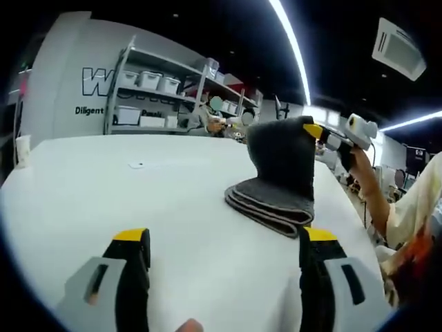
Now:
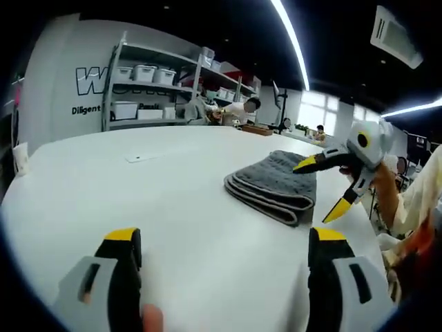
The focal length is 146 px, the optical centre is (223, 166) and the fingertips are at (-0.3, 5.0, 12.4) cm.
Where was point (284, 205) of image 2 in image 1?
[284, 218]
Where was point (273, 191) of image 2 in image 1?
[273, 205]
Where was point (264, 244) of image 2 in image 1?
[265, 254]
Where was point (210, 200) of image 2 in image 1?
[212, 212]
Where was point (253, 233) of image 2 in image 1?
[253, 244]
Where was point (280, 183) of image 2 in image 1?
[279, 197]
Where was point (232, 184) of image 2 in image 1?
[232, 197]
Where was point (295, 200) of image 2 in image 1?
[294, 214]
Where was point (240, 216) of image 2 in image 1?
[241, 227]
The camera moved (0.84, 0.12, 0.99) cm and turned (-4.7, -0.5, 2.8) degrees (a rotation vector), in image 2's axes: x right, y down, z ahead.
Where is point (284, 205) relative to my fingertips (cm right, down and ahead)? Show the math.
Same point in image 1: (284, 218)
Lens distortion: too large to triangulate
Depth ≈ 20.4 cm
Right of the camera ≈ 9.2 cm
Down from the camera ≈ 5.9 cm
From the fingertips = (right, down, depth) - fingertips = (9.2, 5.9, 20.4) - (-0.3, 5.0, 12.4) = (9.5, 0.9, 8.0) cm
Between the fingers? no
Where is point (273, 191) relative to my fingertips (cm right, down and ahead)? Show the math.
Same point in image 1: (273, 205)
Lens distortion: small
Without the rotation = (273, 205) rotated by (4.7, 0.5, -2.8) degrees = (275, 190)
Shift in x = 275 - 273 = 2 px, too small to triangulate
Depth ≈ 23.0 cm
Right of the camera ≈ 8.3 cm
Down from the camera ≈ 4.3 cm
From the fingertips = (right, down, depth) - fingertips = (8.3, 4.3, 23.0) - (-0.3, 5.0, 12.4) = (8.6, -0.7, 10.6) cm
Between the fingers? no
